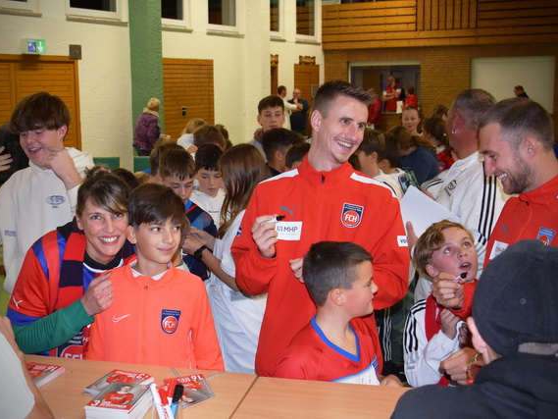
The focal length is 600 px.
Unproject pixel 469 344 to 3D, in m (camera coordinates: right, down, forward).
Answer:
(0.89, 0.63, 2.82)

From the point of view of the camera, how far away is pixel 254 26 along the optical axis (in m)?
15.7

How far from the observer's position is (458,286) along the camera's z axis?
2.72 metres

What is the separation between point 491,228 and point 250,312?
5.27ft

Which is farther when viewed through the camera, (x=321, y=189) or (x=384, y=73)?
(x=384, y=73)

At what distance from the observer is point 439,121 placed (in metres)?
7.97

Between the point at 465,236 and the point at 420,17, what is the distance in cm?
1625

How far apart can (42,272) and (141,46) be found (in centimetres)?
1004

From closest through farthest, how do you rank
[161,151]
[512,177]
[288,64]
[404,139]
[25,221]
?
[512,177], [25,221], [161,151], [404,139], [288,64]

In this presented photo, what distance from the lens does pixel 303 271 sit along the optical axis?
8.84 ft

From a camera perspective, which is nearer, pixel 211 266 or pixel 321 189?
pixel 321 189

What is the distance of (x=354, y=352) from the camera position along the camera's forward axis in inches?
104

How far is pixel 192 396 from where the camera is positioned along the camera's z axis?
2.31 m

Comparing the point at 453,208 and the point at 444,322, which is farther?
the point at 453,208

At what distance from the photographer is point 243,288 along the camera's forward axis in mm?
2950

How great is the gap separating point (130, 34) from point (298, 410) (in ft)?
36.8

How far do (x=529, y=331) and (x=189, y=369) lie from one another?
5.59 feet

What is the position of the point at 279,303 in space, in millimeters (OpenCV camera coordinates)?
(0, 456, 2918)

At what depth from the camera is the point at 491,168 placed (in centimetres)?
287

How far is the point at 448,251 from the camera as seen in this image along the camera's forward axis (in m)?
3.32

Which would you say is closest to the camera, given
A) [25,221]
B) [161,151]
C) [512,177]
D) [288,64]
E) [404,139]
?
[512,177]

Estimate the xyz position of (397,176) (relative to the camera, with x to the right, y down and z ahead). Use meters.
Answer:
(1.09, -0.31, 5.56)

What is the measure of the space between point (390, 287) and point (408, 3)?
17.1 metres
